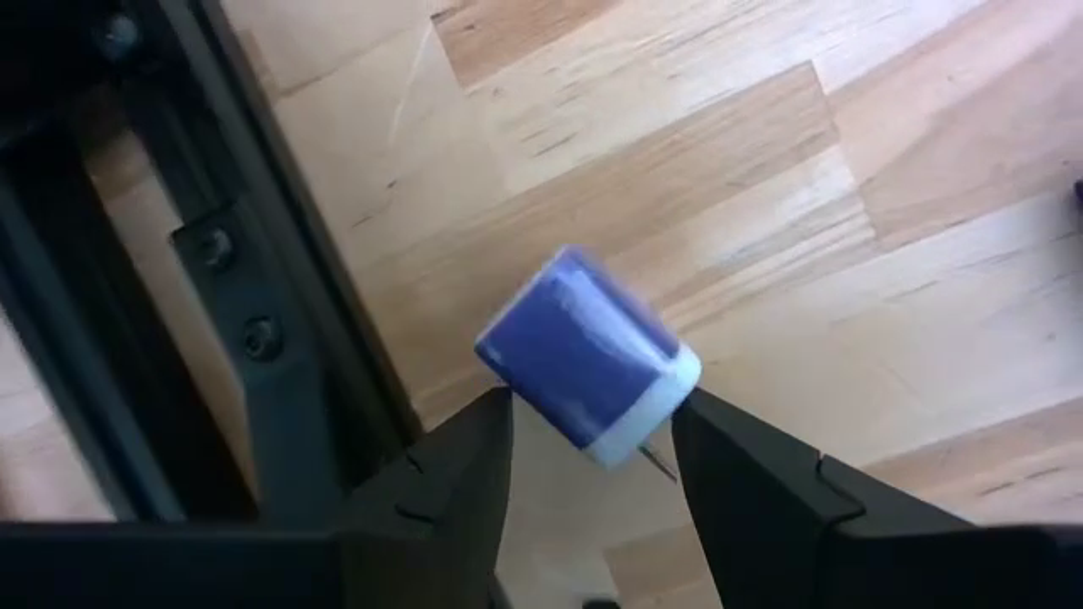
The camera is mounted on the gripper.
the small blue-and-white block width estimate: 32 mm
the small blue-and-white block depth value: 90 mm
